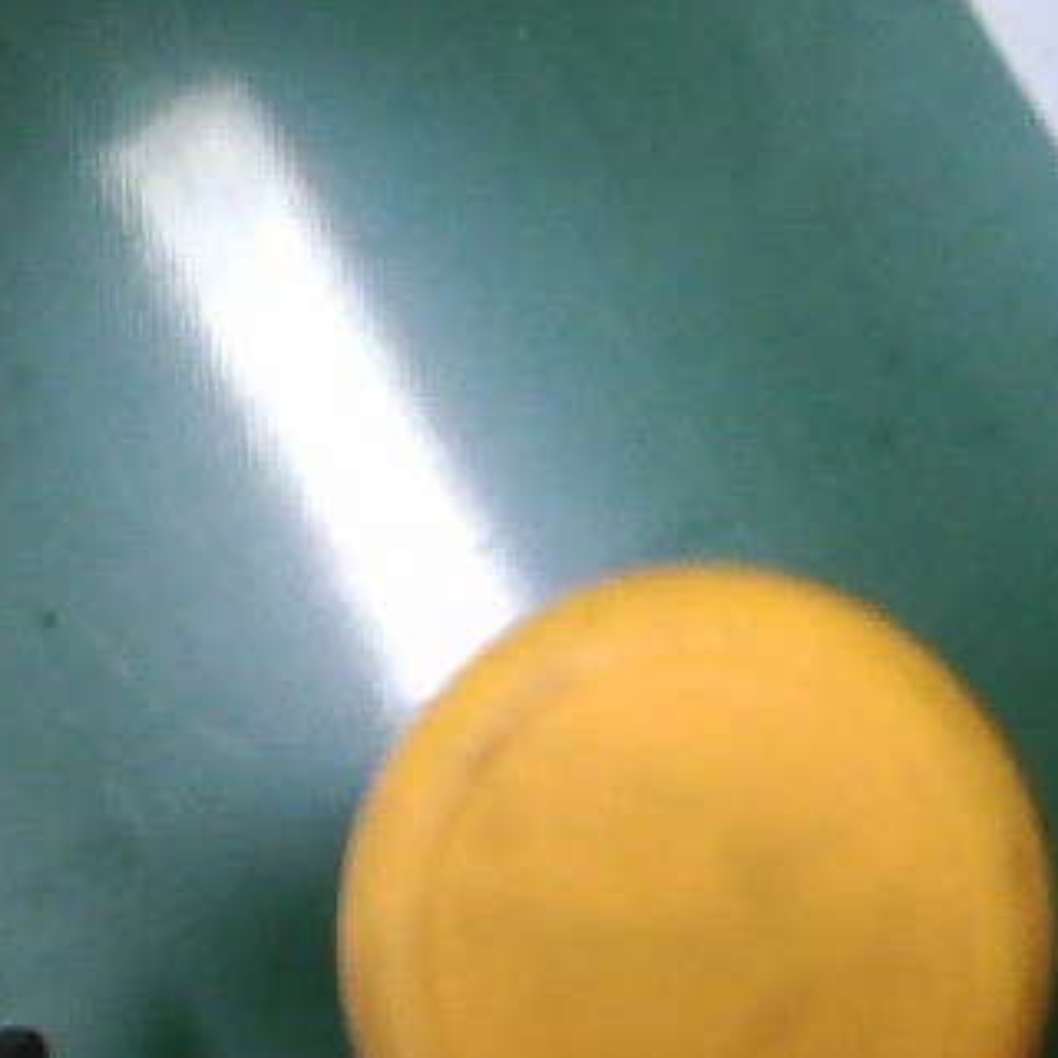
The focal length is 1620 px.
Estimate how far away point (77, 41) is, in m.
0.166
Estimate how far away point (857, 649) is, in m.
0.108
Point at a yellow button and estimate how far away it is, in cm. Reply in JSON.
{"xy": [699, 900], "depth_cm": 10.2}
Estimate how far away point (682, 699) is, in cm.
10.4
